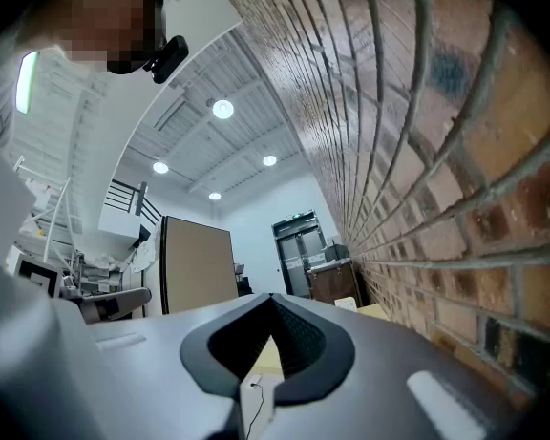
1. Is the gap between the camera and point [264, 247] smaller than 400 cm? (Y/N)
N
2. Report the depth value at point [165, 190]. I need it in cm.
Roughly 487.8 cm.
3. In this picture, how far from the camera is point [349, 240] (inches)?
Looks like 62.9 in.
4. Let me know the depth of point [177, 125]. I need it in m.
Somewhere near 3.443 m.
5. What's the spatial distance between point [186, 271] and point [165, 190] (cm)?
Estimated: 532.8 cm.
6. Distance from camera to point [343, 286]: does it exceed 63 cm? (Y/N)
Y
